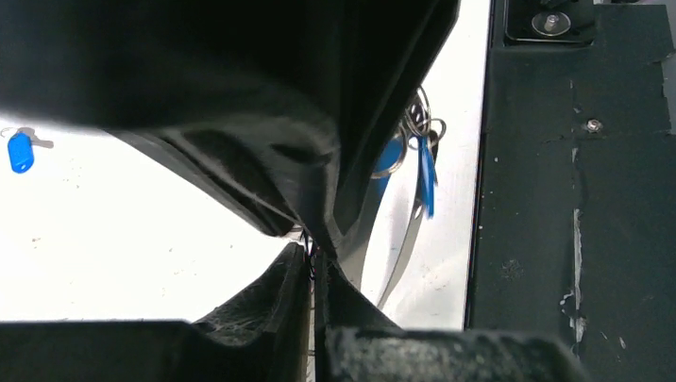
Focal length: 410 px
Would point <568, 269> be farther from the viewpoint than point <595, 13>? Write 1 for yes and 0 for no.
0
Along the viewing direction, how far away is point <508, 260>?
27.7 cm
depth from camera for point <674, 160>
29.3 cm
